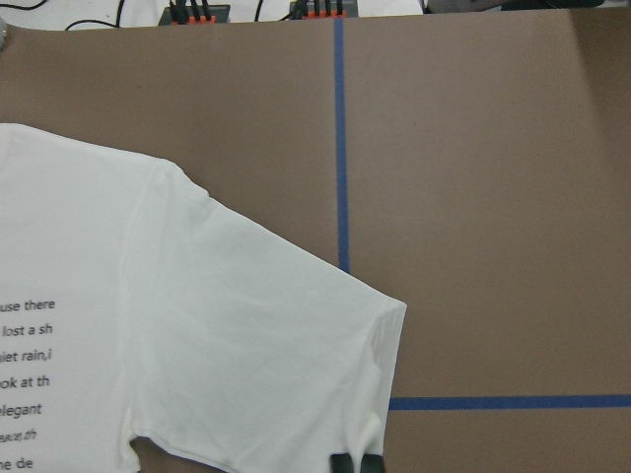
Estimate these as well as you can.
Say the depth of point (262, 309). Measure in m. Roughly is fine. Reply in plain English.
0.41 meters.
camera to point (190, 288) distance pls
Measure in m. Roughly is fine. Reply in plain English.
That's 0.42 meters.
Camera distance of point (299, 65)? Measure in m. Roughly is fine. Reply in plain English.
About 0.49 meters.
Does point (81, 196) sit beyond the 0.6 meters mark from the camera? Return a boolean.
false
